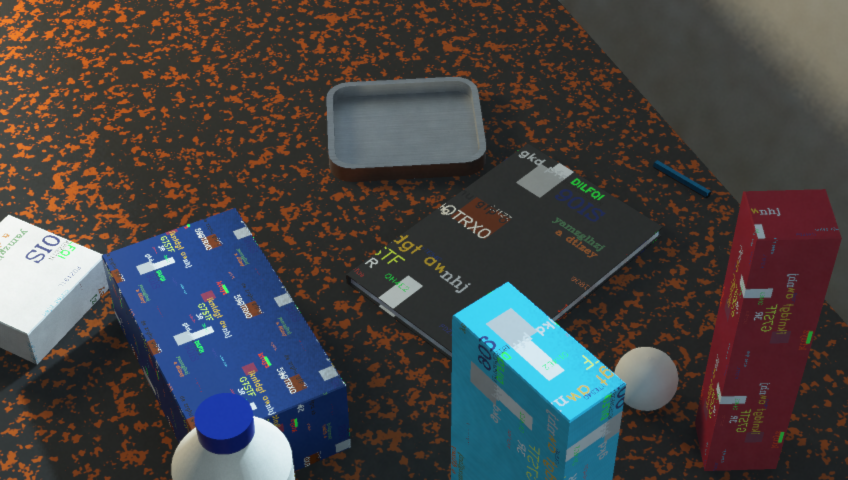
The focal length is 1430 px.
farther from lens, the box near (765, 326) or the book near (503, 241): book
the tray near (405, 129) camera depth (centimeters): 109
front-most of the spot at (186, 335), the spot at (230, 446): spot at (230, 446)
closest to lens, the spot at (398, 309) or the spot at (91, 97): spot at (398, 309)
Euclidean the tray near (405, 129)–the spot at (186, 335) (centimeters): 29
